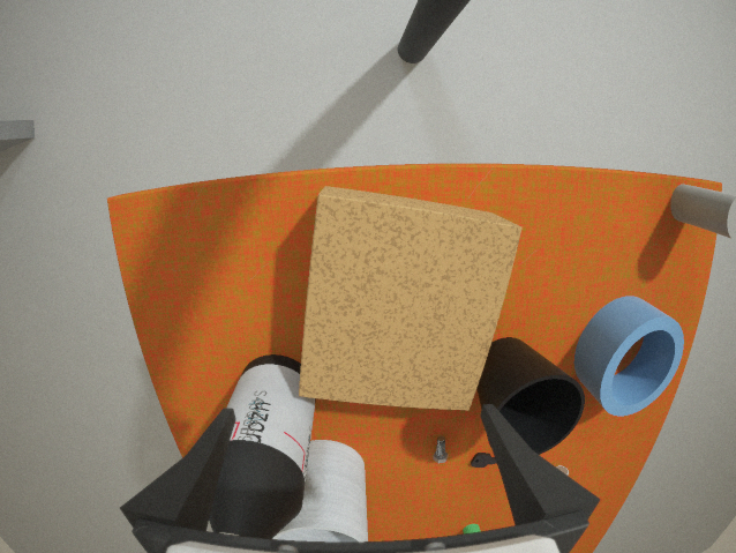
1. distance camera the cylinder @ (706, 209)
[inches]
8.6 inches
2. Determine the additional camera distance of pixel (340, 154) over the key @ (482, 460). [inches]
30.2 inches
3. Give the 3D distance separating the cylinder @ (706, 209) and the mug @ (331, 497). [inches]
15.0 inches
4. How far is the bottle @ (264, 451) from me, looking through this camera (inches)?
7.5 inches
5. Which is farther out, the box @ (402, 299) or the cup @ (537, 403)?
the cup
